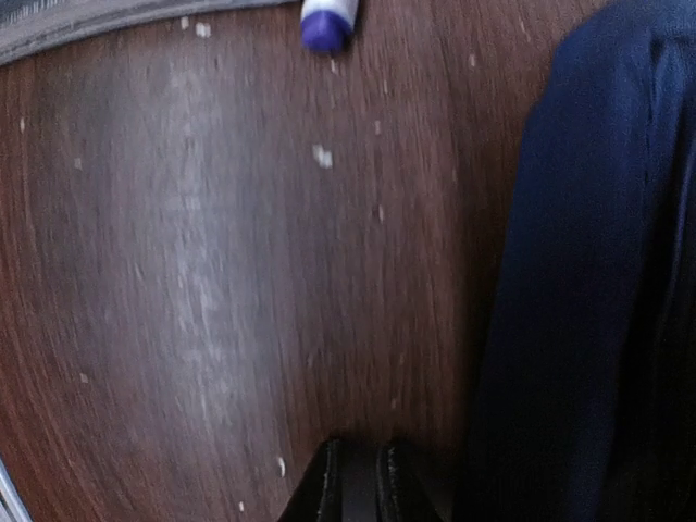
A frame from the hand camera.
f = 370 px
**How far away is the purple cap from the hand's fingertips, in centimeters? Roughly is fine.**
approximately 11 centimeters

